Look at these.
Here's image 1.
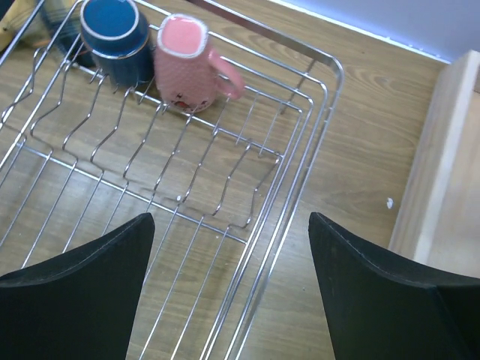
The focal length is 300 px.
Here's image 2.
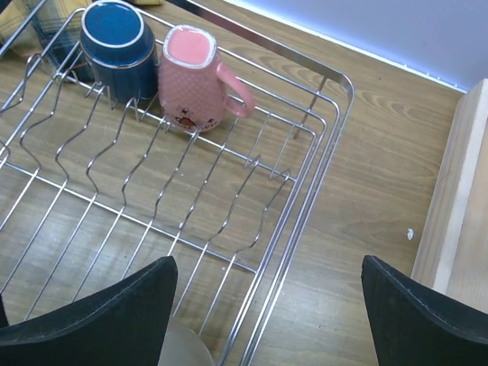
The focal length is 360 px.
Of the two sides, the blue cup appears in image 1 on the left.
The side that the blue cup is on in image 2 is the left.
